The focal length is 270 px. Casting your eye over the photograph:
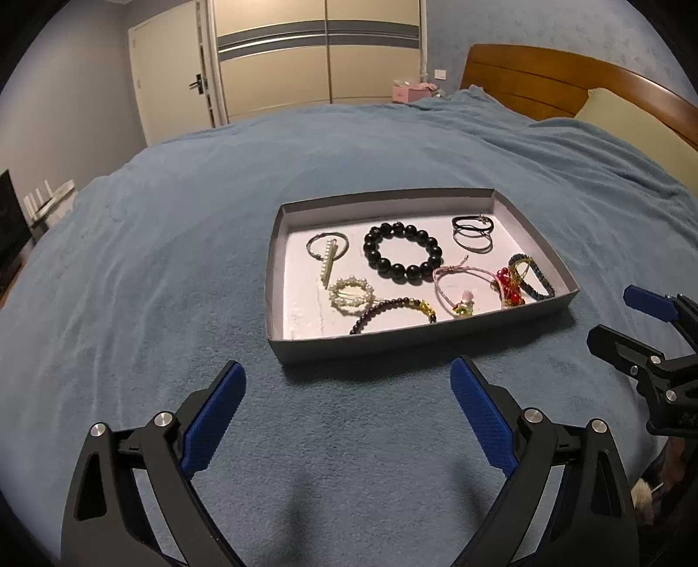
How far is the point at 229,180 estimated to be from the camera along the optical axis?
465 millimetres

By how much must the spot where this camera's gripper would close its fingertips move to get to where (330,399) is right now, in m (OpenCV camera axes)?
(-0.013, 0.045, 0.053)

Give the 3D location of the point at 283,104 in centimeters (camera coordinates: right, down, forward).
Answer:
(-54.4, -154.4, 182.0)

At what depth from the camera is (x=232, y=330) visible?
22.3 centimetres

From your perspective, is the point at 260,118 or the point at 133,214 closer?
the point at 133,214

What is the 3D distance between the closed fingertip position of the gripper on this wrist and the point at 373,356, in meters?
0.081

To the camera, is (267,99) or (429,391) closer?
(429,391)

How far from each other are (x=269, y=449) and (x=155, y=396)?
11.1cm

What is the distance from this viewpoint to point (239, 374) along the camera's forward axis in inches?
4.08

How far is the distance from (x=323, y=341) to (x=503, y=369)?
149mm

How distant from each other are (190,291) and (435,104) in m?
1.348

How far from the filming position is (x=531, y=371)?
0.608 feet

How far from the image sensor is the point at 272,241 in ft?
0.855

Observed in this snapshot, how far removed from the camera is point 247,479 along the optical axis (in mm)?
139

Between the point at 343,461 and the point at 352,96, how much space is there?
249.4 centimetres

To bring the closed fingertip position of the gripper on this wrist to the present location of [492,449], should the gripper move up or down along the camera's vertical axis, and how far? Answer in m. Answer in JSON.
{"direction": "down", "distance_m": 0.017}

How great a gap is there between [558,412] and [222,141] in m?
1.095

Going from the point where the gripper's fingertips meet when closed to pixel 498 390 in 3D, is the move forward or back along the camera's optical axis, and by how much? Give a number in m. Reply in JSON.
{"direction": "back", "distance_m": 0.049}

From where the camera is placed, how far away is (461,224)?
12.54 inches

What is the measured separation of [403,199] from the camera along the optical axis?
0.319 meters

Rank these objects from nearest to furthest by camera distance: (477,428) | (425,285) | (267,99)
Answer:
1. (477,428)
2. (425,285)
3. (267,99)

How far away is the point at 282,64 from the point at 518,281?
2.332m

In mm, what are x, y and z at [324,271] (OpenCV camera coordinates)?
(-23, -18, 263)

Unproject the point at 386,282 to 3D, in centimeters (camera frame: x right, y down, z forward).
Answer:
(3.6, -0.7, 25.6)

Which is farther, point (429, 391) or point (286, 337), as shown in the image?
point (286, 337)

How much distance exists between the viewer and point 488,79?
106.7cm

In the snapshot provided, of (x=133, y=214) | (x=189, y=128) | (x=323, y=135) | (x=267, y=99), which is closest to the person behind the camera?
(x=133, y=214)
